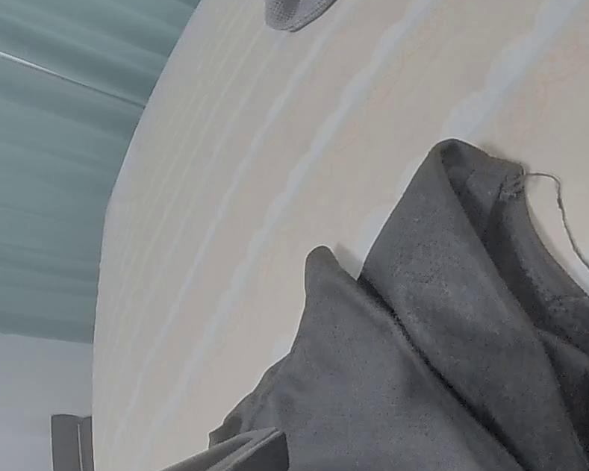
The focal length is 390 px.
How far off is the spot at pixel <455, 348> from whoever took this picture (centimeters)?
Depth: 9.8 cm.
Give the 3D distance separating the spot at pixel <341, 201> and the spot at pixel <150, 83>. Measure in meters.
roughly 1.555 m
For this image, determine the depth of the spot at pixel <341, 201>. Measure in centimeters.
Around 18.5 cm.
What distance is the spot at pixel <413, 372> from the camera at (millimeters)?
About 108 mm from the camera.
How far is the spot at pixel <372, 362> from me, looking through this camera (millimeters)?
Roughly 126 mm from the viewpoint.
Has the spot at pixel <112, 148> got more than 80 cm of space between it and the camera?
yes
